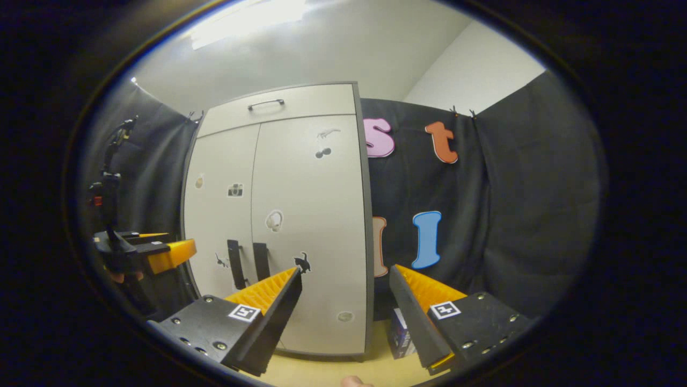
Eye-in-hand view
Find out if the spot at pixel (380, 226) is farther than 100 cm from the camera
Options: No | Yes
No

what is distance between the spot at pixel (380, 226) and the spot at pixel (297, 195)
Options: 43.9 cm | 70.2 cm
43.9 cm

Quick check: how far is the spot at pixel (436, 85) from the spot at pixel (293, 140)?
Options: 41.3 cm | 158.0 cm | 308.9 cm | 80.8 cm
158.0 cm

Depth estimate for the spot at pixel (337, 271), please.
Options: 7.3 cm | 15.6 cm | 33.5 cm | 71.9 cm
33.5 cm

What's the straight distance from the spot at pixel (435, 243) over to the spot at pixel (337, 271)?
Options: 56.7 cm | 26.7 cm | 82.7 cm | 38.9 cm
56.7 cm

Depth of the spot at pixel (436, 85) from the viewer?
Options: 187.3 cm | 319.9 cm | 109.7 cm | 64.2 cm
109.7 cm

